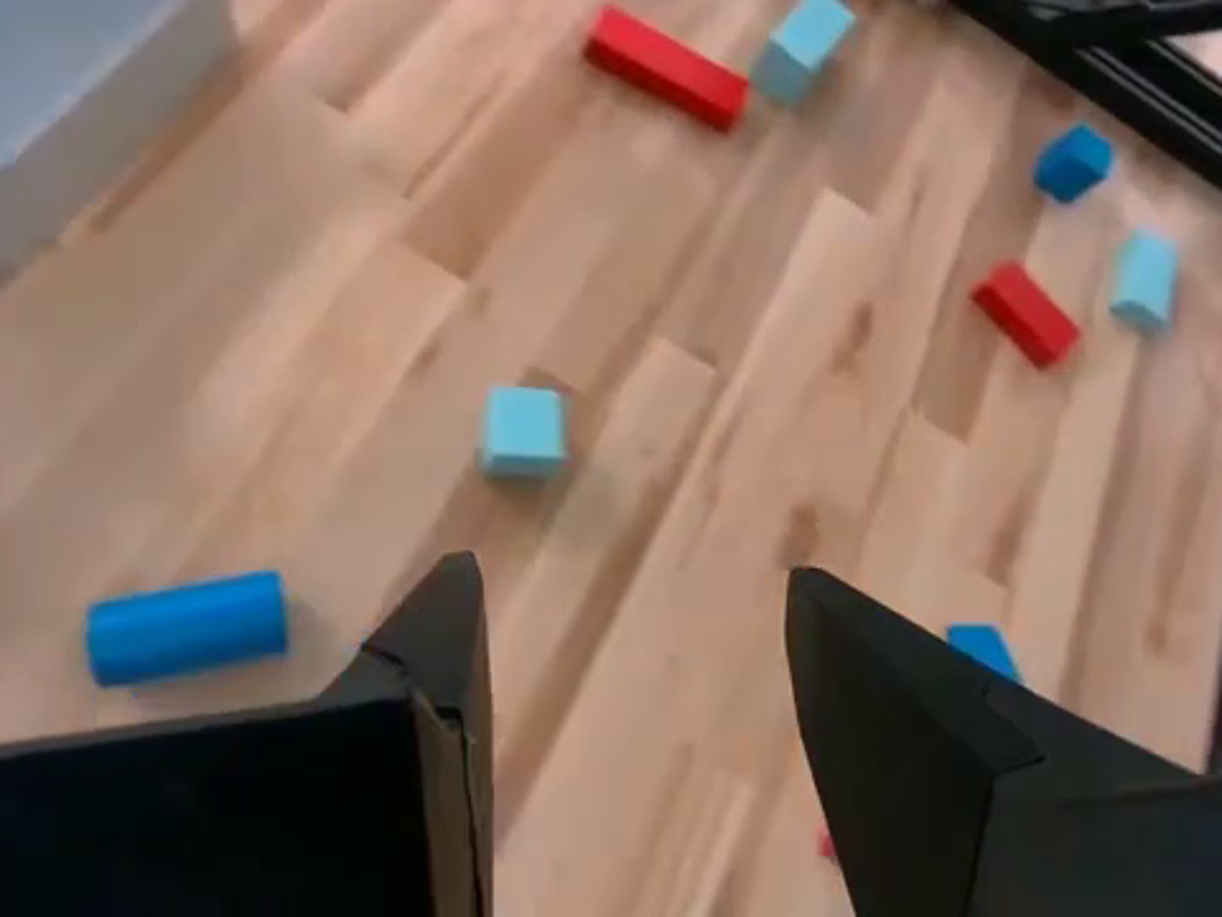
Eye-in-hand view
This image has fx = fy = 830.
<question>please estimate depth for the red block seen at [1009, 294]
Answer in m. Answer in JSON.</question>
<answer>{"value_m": 0.461}</answer>
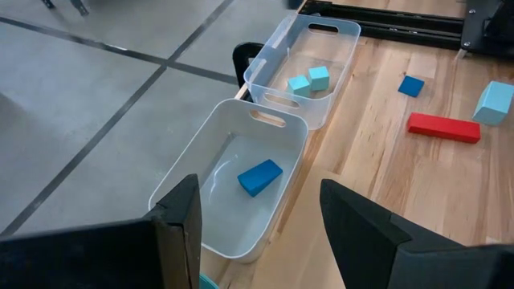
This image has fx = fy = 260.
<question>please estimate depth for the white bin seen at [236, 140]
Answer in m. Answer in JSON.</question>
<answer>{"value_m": 0.428}</answer>
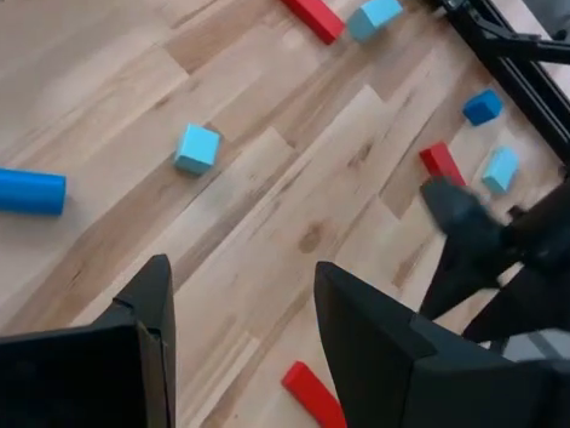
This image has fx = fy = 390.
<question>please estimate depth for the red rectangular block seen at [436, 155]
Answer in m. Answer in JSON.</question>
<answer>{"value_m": 0.457}</answer>
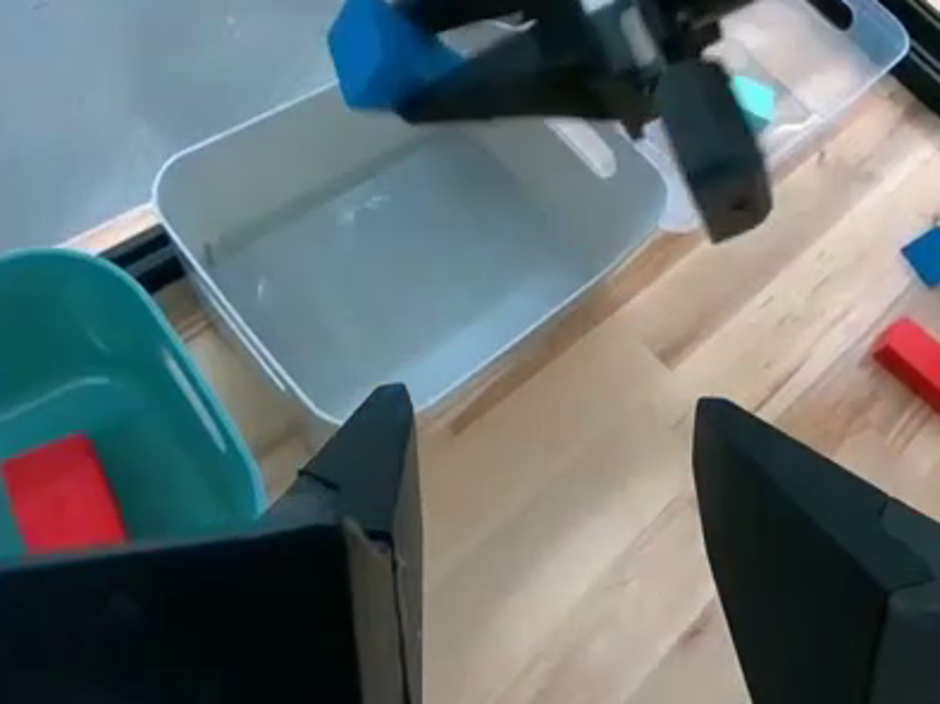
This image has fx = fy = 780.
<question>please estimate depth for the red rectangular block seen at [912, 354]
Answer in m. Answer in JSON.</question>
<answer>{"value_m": 0.439}</answer>
